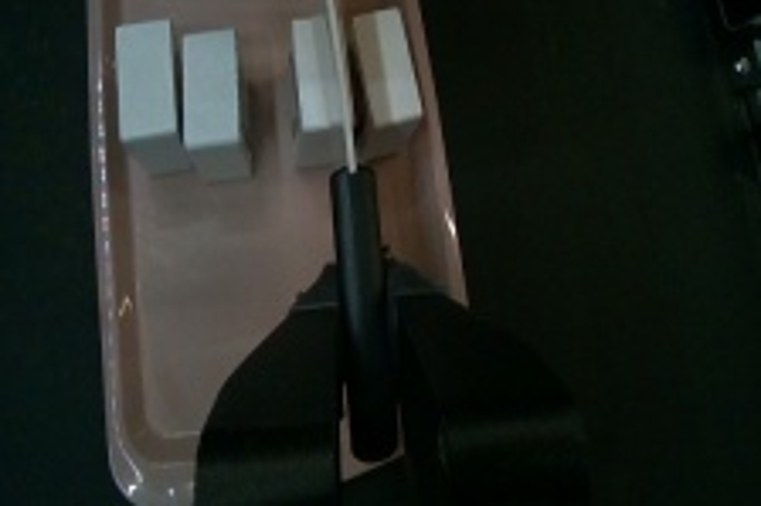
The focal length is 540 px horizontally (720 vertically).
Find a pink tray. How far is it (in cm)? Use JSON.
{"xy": [191, 273], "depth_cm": 21.4}
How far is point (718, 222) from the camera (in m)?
0.243
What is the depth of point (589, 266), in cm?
23.3
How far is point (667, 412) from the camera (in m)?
0.224
